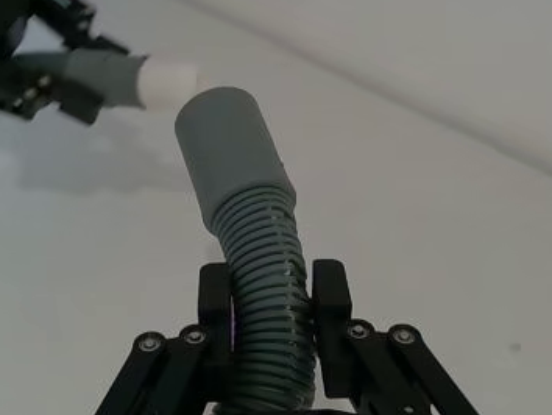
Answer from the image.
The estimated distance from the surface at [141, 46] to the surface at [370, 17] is 21.6 cm.
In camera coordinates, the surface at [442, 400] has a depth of 13.6 cm.
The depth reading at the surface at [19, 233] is 38.2 cm.
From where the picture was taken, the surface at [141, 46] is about 55.6 cm away.
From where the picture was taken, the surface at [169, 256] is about 36.9 cm away.
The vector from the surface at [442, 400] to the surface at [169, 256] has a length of 25.5 cm.
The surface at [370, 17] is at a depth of 46.1 cm.
